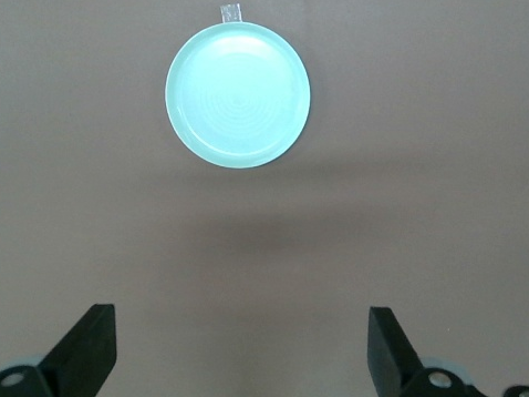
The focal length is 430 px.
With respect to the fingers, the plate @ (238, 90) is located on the left.
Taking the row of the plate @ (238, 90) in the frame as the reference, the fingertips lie below it.
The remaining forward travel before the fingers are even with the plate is 40.6 centimetres.
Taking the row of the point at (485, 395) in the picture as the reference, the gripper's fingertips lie above it.
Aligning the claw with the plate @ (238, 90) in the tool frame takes 3.2 centimetres to the left and 10.9 centimetres up.
